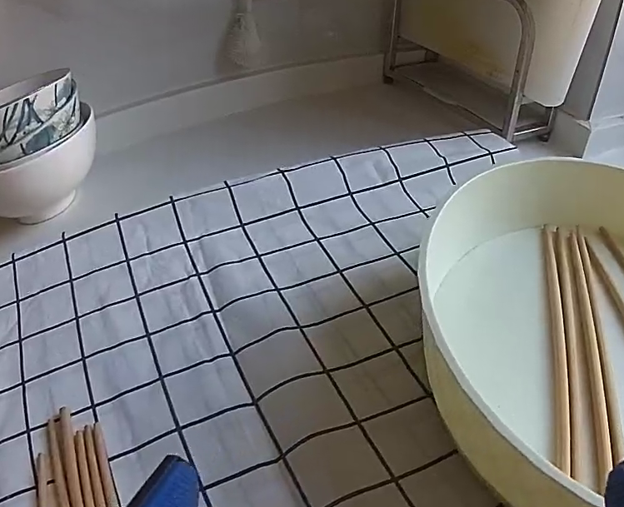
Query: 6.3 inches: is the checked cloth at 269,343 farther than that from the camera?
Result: yep
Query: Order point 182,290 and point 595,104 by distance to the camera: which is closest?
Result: Between point 182,290 and point 595,104, the one that comes first in depth is point 182,290.
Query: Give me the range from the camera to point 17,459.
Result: Relative to the camera, point 17,459 sits at a depth of 9.9 inches.
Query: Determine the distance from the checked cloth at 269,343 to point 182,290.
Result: From the checked cloth at 269,343 to point 182,290 it is 3.3 inches.
